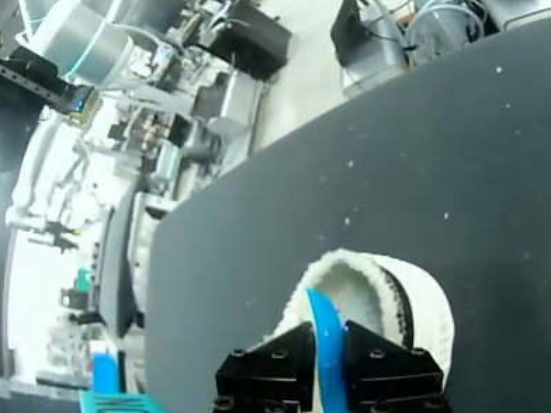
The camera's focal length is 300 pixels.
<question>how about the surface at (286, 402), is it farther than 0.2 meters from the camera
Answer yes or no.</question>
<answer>no</answer>
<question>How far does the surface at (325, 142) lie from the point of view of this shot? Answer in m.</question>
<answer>0.246 meters</answer>
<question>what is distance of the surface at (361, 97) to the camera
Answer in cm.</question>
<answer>22.6 centimeters</answer>
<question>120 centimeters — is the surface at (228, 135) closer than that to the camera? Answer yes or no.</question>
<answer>no</answer>
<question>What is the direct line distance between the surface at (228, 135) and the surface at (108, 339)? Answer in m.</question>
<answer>1.477 meters</answer>
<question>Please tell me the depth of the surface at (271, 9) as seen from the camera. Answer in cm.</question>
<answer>278.3 centimeters</answer>
